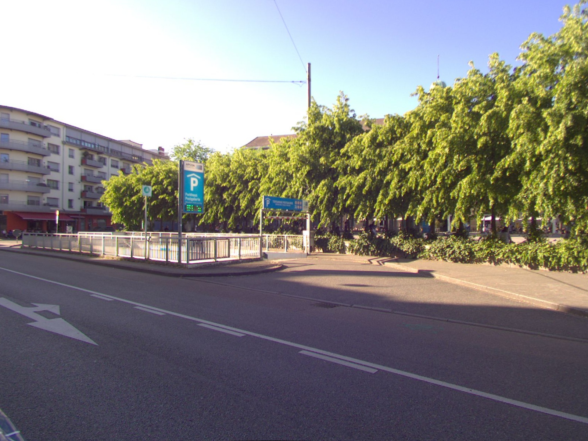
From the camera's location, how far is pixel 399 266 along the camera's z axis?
13997 mm

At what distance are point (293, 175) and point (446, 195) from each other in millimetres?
9690

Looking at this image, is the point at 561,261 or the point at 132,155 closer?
the point at 561,261

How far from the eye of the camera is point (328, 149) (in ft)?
66.0

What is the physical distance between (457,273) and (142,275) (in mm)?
10426

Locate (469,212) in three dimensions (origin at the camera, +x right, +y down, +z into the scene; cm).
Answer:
(680, -32, 1467)

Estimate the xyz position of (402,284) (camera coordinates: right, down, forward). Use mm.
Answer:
(3016, 1724, 10392)

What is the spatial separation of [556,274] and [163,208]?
95.6ft

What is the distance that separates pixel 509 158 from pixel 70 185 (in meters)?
66.4

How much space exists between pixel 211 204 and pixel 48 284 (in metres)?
19.5

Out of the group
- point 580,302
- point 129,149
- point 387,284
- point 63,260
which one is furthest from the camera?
point 129,149

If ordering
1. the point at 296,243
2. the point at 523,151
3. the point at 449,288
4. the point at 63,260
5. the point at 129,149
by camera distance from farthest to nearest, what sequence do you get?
the point at 129,149 > the point at 296,243 > the point at 63,260 > the point at 523,151 > the point at 449,288

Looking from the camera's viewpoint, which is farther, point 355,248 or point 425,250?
point 355,248

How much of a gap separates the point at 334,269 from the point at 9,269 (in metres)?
12.2

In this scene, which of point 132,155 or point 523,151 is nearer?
point 523,151

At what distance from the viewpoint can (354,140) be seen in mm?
18396

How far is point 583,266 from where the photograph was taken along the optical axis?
11.8 metres

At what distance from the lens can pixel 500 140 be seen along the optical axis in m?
13.3

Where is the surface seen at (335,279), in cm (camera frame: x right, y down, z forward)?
(125, 174, 1131)

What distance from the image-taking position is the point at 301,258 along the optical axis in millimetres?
19588

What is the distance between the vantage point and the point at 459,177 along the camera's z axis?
14.6 meters

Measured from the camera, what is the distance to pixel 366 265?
15352 mm

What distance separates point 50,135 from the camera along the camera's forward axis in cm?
5484
